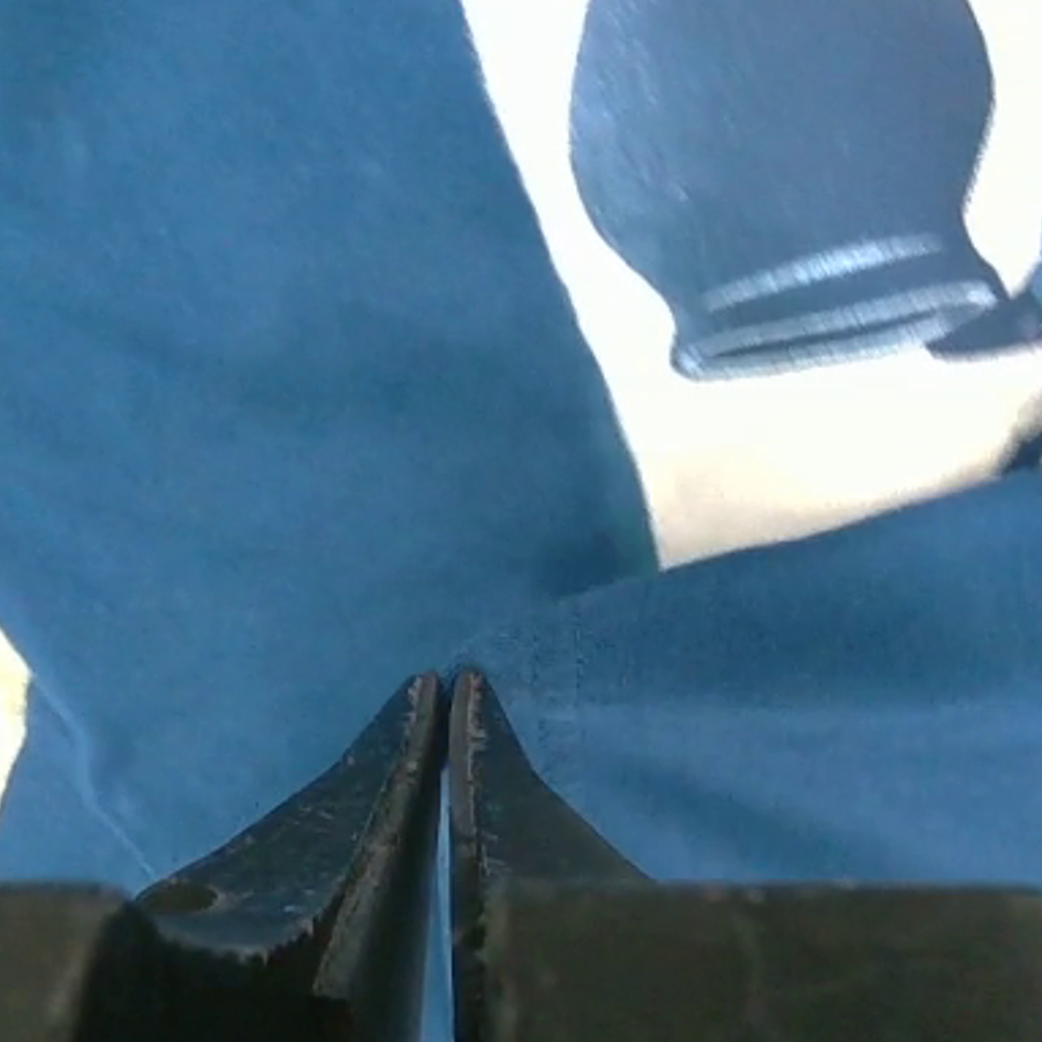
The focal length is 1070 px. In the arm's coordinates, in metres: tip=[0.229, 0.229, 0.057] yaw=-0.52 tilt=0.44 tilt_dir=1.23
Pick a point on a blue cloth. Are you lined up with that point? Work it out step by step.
Blue cloth: at (156, 219)
Spot straight below the gripper: (474, 574)
Error right in the picture ≈ -0.049 m
Error up in the picture ≈ 0.059 m
Picture right, in the arm's axes = (cos(yaw), sin(yaw)) = (cos(-0.52), sin(-0.52)) = (0.868, -0.497)
Picture up, in the arm's axes = (-sin(yaw), cos(yaw)) = (0.497, 0.868)
Move = error right × picture right + error up × picture up = -0.049 × (0.868, -0.497) + 0.059 × (0.497, 0.868) = (-0.013, 0.076) m
Goal = tip + move = (0.229, 0.229) + (-0.013, 0.076) = (0.216, 0.305) m
Distance to move = √((-0.013)² + 0.076²) = 0.077 m
Lined up (within 0.02 m)? 0.077 ≥ 0.02, so no
